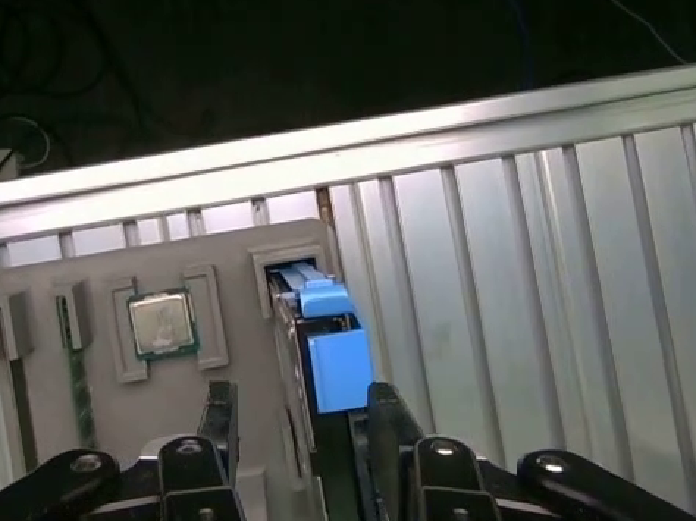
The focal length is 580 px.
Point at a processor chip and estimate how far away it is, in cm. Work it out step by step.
Pixel: (160, 317)
Edge pixels: (157, 294), (167, 355)
Size in the image = √((167 − 157)² + (355 − 294)²) = 62 px
Actual size ≈ 3.6 cm
Distance = focal length × actual size ÷ size in the image = 580 × 3.6 ÷ 62 = 33.7 cm
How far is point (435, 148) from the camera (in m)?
0.363
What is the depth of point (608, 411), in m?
0.361
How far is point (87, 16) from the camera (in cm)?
117.8
